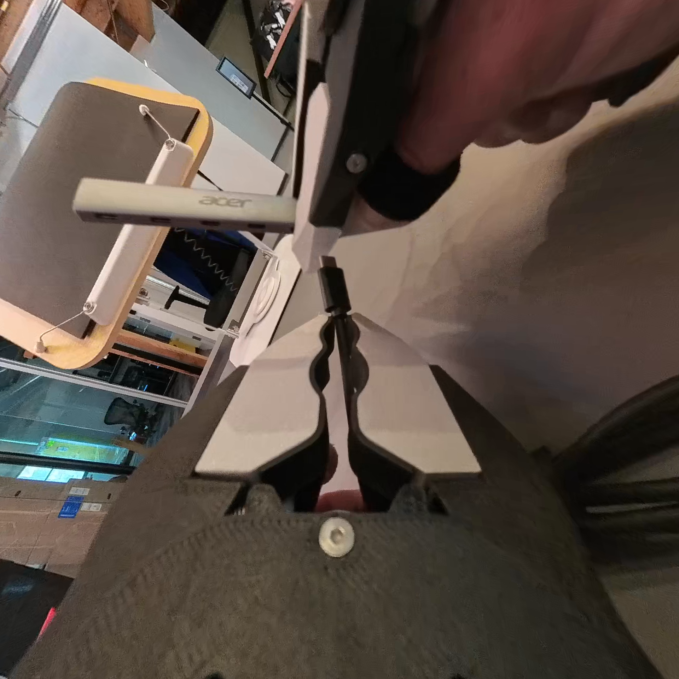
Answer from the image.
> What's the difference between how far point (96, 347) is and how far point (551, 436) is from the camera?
about 206 mm
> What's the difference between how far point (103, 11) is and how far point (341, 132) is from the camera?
about 4448 mm
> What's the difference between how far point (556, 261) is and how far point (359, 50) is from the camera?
about 58 mm
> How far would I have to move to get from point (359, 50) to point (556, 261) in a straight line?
about 108 mm
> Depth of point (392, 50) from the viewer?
about 61 mm
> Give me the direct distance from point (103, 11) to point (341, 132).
about 7764 mm
